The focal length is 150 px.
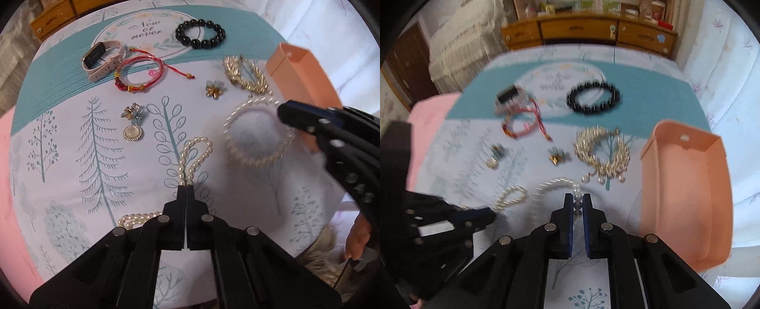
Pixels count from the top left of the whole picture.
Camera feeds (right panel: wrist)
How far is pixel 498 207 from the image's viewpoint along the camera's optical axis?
169mm

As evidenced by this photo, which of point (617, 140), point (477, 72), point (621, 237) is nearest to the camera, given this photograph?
point (621, 237)

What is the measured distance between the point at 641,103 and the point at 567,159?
0.549 ft

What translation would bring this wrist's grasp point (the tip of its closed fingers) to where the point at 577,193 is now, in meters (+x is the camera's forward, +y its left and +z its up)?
(0.039, -0.001, 0.000)

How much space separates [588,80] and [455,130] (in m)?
0.316

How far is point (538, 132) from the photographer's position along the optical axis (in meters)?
0.214

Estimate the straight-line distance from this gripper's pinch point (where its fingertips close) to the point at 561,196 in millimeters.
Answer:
45

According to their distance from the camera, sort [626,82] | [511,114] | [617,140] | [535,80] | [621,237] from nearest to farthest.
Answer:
[621,237], [617,140], [511,114], [626,82], [535,80]

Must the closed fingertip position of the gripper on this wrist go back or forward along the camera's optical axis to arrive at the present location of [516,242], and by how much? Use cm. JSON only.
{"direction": "back", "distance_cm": 6.6}

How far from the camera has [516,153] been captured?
0.201m

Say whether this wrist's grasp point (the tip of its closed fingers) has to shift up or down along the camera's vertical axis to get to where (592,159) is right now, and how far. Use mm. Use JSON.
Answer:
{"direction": "up", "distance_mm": 41}

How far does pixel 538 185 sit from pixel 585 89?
0.633 feet

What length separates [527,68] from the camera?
0.315 metres

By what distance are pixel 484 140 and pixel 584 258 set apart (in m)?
0.241

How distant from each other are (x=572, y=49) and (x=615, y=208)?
445mm

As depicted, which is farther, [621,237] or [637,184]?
[637,184]

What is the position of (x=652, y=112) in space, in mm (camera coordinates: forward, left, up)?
(217, -133, 87)

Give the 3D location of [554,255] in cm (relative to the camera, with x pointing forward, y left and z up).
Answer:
(6.3, 1.1, -4.7)

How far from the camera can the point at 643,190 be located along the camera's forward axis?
0.528 feet

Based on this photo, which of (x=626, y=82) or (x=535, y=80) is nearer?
(x=626, y=82)

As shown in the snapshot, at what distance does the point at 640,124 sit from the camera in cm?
20.7

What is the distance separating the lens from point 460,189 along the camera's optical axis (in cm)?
18.4

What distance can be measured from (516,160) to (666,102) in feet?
0.944

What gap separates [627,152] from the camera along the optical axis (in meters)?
0.186

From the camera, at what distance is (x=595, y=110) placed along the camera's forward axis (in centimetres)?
21.3

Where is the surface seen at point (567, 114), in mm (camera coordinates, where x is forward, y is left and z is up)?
(225, 13, 78)
